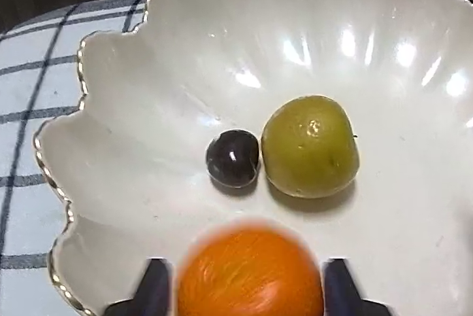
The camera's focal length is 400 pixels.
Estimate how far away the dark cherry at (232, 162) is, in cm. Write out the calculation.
Real size ≈ 3.1 cm
Endpoints: (232, 129), (232, 192)
Size in pixels = 192 − 129 = 63 px
Depth = focal length × real size ÷ size in pixels = 400 × 3.1 ÷ 63 = 19.7 cm
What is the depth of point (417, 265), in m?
0.180
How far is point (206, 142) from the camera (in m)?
0.224
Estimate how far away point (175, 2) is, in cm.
22.1
